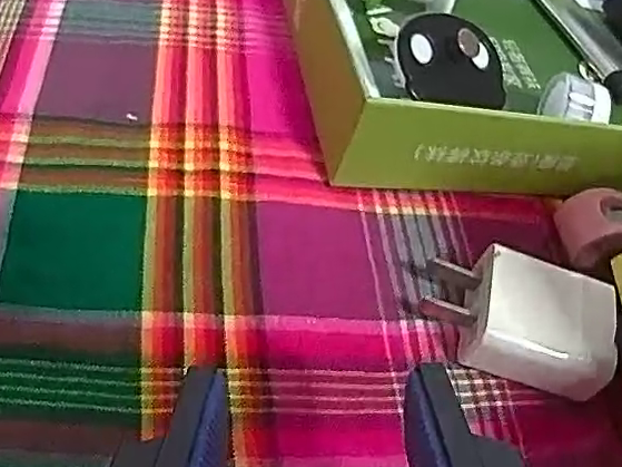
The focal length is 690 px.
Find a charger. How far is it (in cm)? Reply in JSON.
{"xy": [536, 323], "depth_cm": 16.6}
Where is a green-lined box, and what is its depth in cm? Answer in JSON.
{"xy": [376, 137], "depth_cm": 18.6}
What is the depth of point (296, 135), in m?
0.212
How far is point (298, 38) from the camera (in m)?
0.233
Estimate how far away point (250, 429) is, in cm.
15.0
